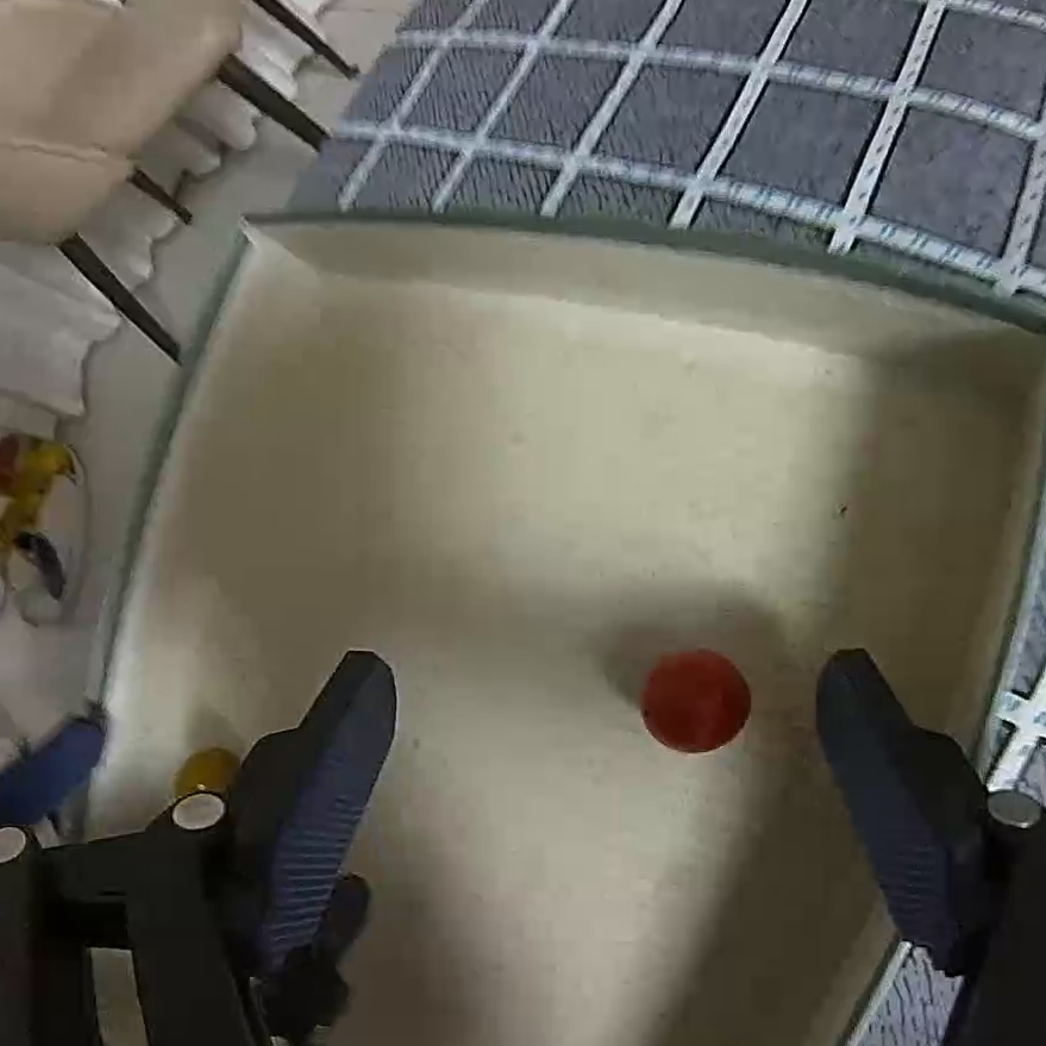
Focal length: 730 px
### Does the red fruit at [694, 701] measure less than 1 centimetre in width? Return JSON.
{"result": false}

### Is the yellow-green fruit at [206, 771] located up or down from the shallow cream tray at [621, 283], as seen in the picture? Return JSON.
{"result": "down"}

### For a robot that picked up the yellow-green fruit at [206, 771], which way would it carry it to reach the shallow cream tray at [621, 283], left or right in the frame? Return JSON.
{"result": "right"}

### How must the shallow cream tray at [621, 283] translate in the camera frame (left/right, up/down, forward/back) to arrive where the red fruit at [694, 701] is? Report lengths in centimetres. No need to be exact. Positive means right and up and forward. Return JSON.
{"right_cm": 1, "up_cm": -8, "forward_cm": -3}

